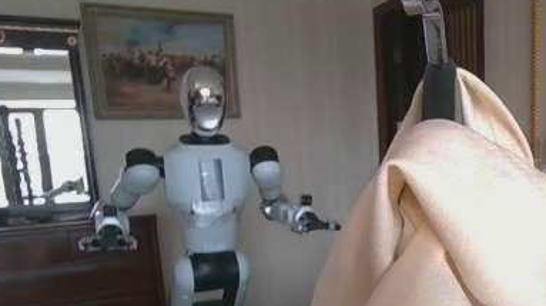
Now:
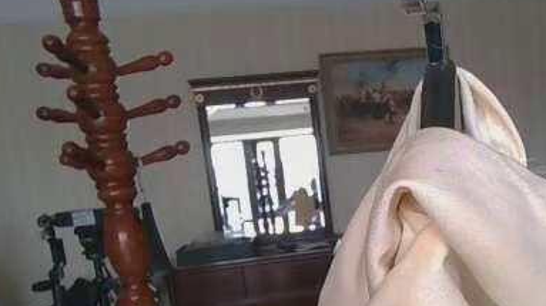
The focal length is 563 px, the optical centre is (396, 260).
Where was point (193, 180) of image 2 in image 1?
out of view
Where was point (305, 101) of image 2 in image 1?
[64, 55]
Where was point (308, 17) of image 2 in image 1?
out of view
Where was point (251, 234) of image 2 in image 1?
out of view
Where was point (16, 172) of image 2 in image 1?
out of view
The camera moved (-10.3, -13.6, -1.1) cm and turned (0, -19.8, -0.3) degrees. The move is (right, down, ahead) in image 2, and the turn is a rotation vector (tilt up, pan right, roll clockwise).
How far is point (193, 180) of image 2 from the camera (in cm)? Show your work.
In image 1: out of view, so can't triangulate
Depth ~ 334.6 cm
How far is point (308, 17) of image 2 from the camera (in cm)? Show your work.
In image 1: out of view, so can't triangulate
Depth ~ 336.7 cm
